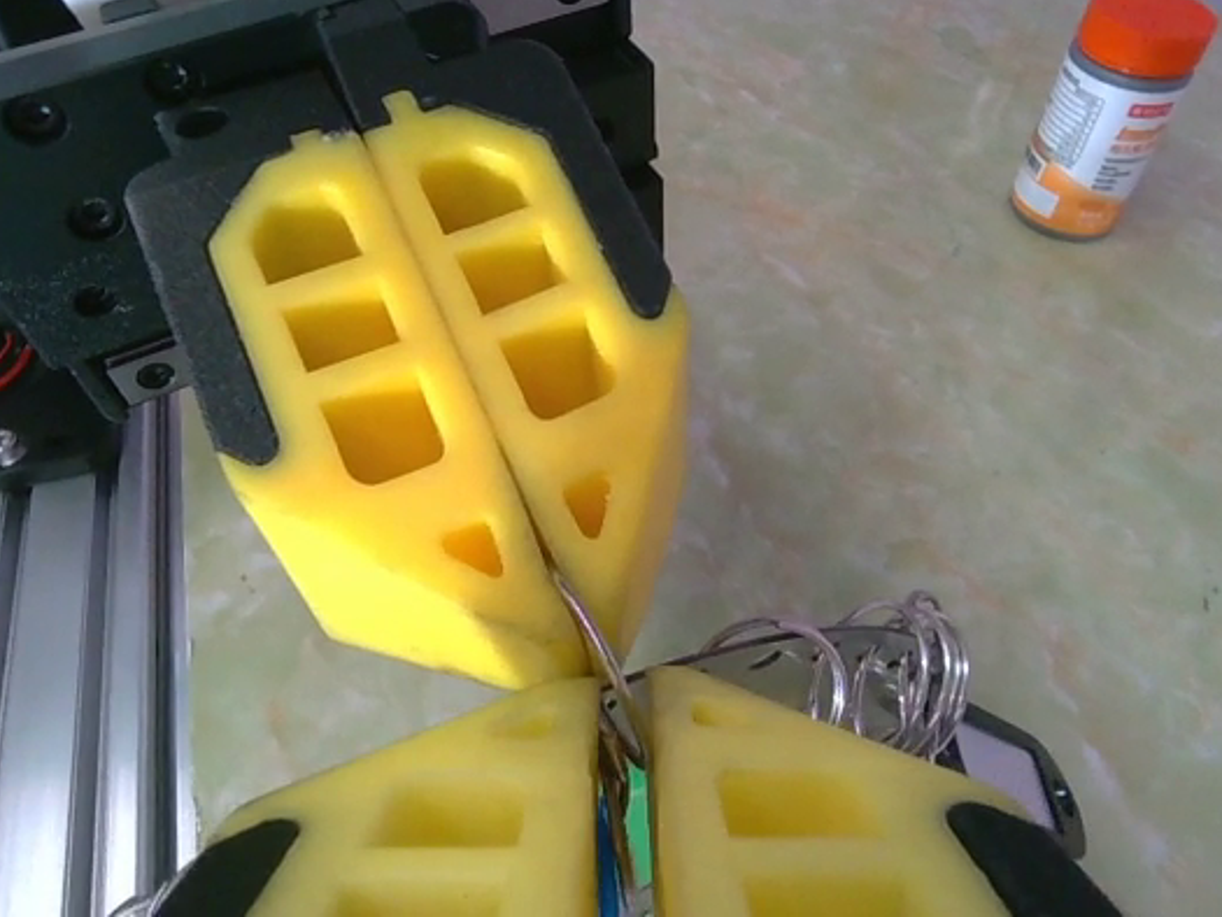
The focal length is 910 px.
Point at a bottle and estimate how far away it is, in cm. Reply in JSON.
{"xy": [1144, 33], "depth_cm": 37.4}
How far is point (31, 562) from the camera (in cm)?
31.0
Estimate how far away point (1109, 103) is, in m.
0.395
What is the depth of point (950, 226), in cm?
45.3
